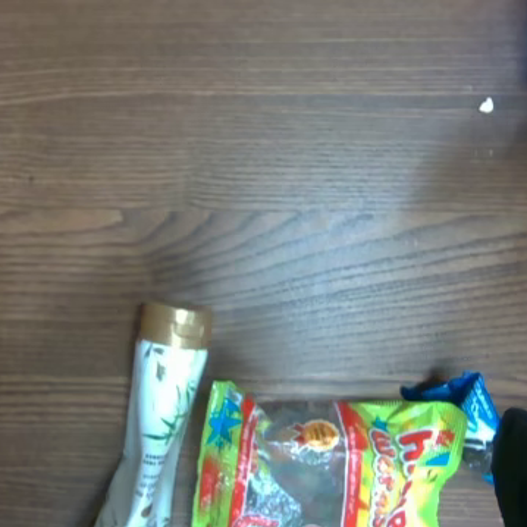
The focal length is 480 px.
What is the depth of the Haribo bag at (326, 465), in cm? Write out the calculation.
Real span ~ 16.6 cm
Opposite edges: (200, 453), (448, 477)
Apparent span = sqrt((448 - 200)**2 + (477 - 453)**2) = 249 px
Distance from the camera = focal length * real span / apparent span = 480 * 16.6 / 249 = 32.0 cm
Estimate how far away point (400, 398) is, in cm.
34.9
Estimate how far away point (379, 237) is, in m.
0.357
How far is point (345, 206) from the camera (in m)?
0.358
